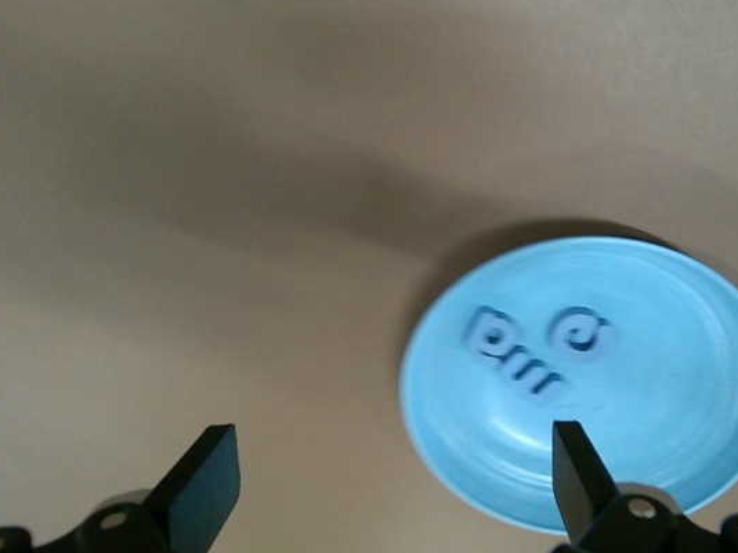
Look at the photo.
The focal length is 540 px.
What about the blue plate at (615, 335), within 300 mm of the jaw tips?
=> yep
